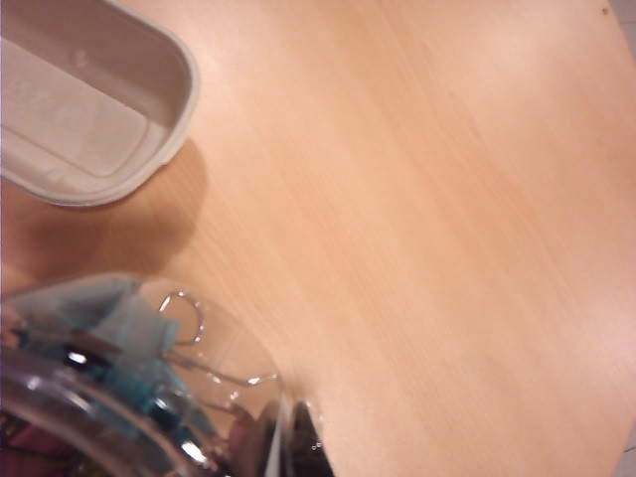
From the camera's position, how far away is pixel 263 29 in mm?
335

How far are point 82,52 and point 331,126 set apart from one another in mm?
172

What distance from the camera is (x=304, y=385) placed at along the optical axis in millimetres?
277

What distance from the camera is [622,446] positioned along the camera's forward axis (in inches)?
12.34

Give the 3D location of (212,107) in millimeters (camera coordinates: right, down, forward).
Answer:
(-76, -89, 311)

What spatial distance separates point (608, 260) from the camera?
35.0 centimetres

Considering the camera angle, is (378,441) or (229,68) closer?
(378,441)

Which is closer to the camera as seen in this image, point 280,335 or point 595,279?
point 280,335

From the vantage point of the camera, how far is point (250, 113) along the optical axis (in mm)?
316

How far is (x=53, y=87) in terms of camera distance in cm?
29.0

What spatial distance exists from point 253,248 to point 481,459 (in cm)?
19.8

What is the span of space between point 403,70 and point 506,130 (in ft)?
0.309

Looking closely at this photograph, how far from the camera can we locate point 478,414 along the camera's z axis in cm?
29.7

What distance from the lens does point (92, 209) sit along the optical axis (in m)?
0.276

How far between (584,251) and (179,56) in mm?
318

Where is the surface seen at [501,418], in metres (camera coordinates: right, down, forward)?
(0.117, 0.120, 0.299)

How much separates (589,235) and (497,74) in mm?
148

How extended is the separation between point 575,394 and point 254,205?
10.13 inches

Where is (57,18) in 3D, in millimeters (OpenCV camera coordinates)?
(-169, -139, 287)

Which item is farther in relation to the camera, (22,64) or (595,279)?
(595,279)

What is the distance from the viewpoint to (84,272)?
0.873ft
